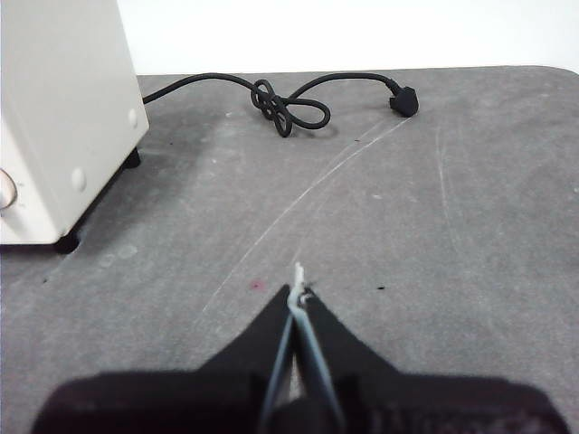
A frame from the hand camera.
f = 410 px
The distance from the camera to the spot at x=346, y=336 is 0.093 m.
In this photo, of the spot at x=26, y=174 and the spot at x=261, y=323, the one closer to the camera is the spot at x=261, y=323.
Of the spot at x=140, y=80 and the spot at x=403, y=150, the more distant from the viewpoint is the spot at x=140, y=80.
The spot at x=36, y=167 is at a depth of 0.266 m.
